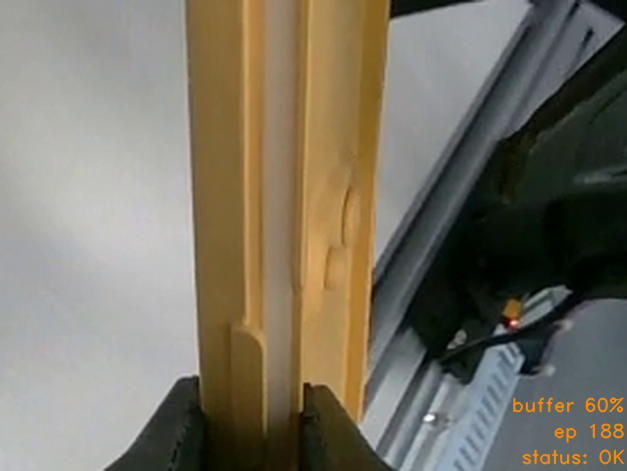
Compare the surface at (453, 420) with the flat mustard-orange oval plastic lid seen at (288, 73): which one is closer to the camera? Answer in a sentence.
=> The flat mustard-orange oval plastic lid seen at (288, 73) is closest.
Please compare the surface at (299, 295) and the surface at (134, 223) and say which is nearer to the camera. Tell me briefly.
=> the surface at (299, 295)
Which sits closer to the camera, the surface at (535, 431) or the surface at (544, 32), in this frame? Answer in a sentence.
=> It's the surface at (535, 431).
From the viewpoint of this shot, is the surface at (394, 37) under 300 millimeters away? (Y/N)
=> N
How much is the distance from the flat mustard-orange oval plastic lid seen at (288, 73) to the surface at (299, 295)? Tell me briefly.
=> 32 millimeters or so.
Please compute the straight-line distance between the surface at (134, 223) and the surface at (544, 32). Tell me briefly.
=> 471 millimeters
